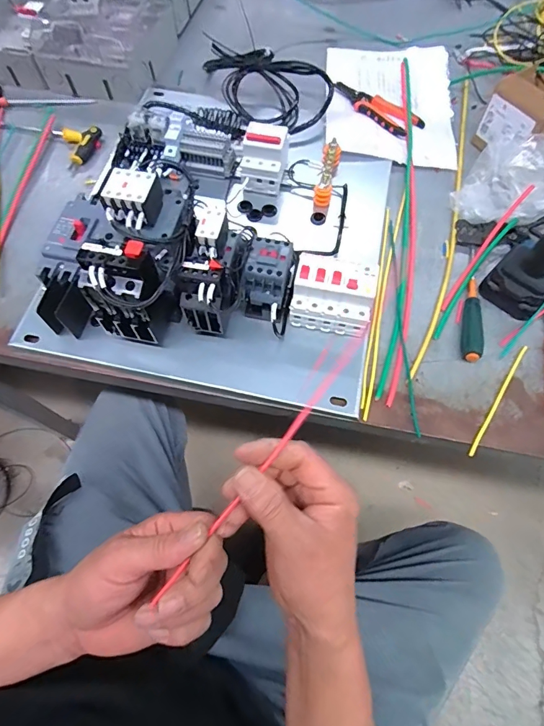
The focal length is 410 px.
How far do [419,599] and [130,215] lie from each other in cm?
56.3

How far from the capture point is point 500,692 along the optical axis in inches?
34.08

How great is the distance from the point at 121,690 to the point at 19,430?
97.9 centimetres

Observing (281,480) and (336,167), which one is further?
(336,167)

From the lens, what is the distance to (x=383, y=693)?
433 millimetres

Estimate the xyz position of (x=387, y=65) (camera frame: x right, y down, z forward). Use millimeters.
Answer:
(206, -532, 735)

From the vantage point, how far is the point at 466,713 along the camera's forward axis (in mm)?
853

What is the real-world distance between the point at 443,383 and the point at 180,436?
0.420 metres

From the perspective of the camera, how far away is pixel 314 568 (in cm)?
26.6

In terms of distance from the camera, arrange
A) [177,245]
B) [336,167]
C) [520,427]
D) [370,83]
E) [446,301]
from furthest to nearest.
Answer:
[370,83] → [336,167] → [446,301] → [520,427] → [177,245]

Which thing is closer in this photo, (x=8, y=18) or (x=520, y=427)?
(x=520, y=427)

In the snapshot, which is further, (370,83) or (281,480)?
(370,83)

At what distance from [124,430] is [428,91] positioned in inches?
30.15

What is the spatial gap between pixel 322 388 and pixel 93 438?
35.9 centimetres

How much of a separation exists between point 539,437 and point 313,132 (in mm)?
536

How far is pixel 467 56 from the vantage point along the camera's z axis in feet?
2.454

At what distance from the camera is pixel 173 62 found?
2.470 ft

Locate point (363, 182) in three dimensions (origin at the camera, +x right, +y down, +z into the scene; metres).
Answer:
(0.137, -0.270, 0.613)

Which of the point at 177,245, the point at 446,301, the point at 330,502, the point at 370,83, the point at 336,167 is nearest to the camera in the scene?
the point at 330,502

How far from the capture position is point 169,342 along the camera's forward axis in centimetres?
49.9

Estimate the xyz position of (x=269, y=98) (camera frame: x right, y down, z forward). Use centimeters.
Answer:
(-0.5, -48.1, 74.4)

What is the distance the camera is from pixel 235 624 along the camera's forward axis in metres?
0.456

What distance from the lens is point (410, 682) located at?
438mm
